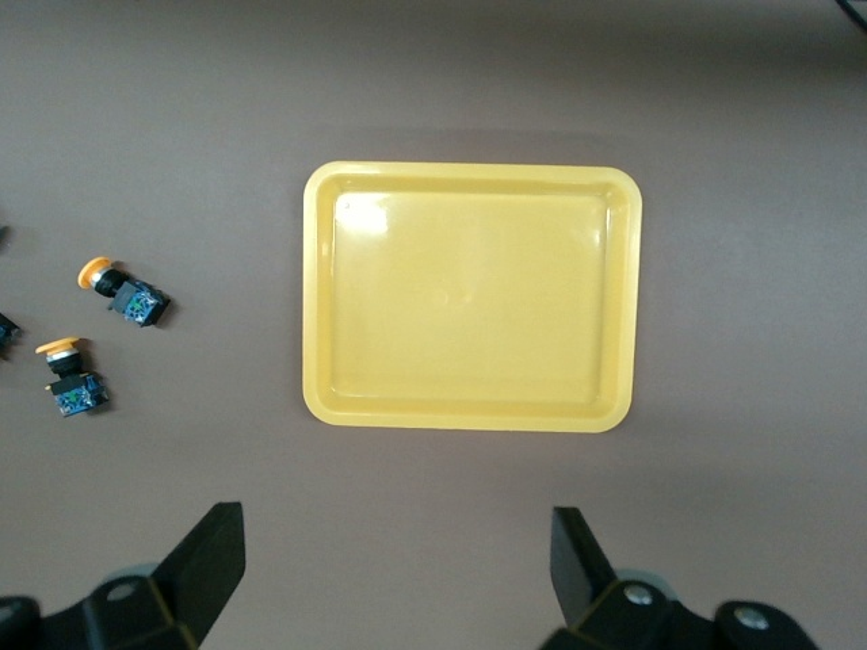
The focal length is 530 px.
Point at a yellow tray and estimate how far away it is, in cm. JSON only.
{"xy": [470, 290], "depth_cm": 55.3}
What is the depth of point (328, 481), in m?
0.570
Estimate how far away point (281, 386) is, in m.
0.564
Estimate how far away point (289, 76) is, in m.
0.539
